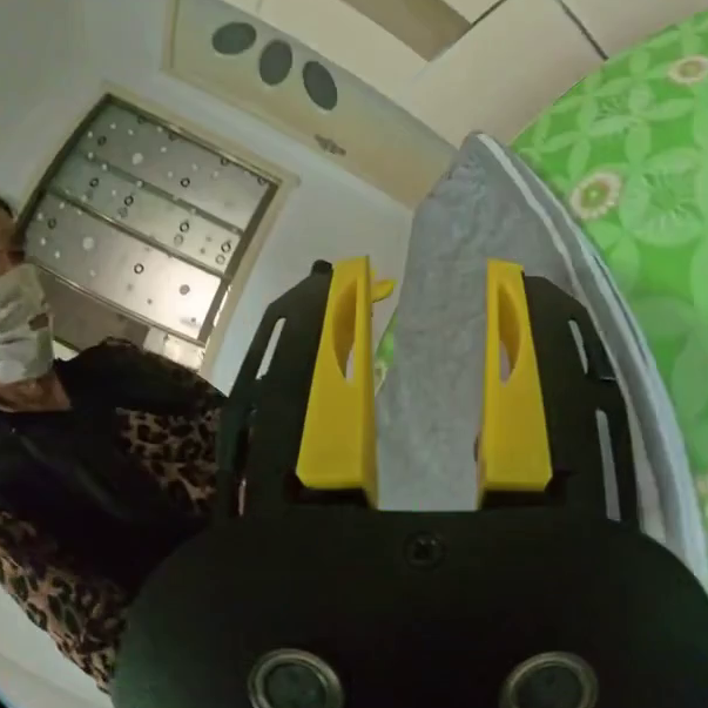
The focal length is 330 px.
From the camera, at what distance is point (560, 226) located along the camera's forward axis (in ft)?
0.87

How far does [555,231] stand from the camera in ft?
0.89

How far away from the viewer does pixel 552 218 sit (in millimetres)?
276

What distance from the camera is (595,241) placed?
10.09 inches
